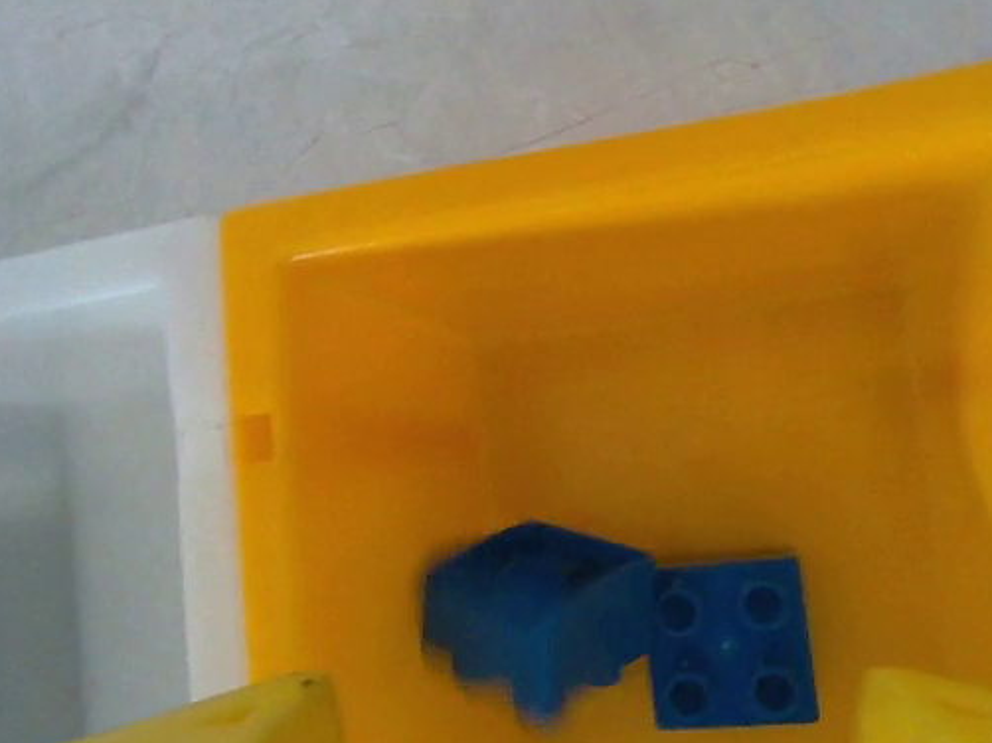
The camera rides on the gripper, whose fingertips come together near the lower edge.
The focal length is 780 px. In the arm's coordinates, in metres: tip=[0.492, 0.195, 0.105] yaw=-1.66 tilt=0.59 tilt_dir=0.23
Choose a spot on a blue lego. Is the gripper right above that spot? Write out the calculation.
Blue lego: pixel (732, 655)
Spot straight below the gripper: (653, 634)
Gap right in the picture: about 0.014 m
Gap up in the picture: about -0.005 m
Picture right, in the arm's axes = (cos(yaw), sin(yaw)) = (cos(-1.66), sin(-1.66)) = (-0.089, -0.996)
Picture up, in the arm's axes = (-sin(yaw), cos(yaw)) = (0.996, -0.089)
Move = gap right * picture right + gap up * picture up = 0.014 * (-0.089, -0.996) + (-0.005) * (0.996, -0.089) = (-0.006, -0.013) m
New position = tip + move = (0.492, 0.195) + (-0.006, -0.013) = (0.486, 0.182) m
Length of the move = sqrt((-0.006)^2 + (-0.013)^2) = 0.014 m
Lined up (within 0.02 m)? 0.014 < 0.02, so yes
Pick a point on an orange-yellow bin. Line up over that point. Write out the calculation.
Orange-yellow bin: pixel (840, 329)
Spot straight below the gripper: (653, 634)
Gap right in the picture: about 0.039 m
Gap up in the picture: about 0.061 m
Picture right, in the arm's axes = (cos(yaw), sin(yaw)) = (cos(-1.66), sin(-1.66)) = (-0.089, -0.996)
Picture up, in the arm's axes = (-sin(yaw), cos(yaw)) = (0.996, -0.089)
Move = gap right * picture right + gap up * picture up = 0.039 * (-0.089, -0.996) + 0.061 * (0.996, -0.089) = (0.057, -0.044) m
New position = tip + move = (0.492, 0.195) + (0.057, -0.044) = (0.549, 0.151) m
Length of the move = sqrt(0.057^2 + (-0.044)^2) = 0.072 m
Lined up before the move (within 0.02 m)? 0.072 >= 0.02, so no
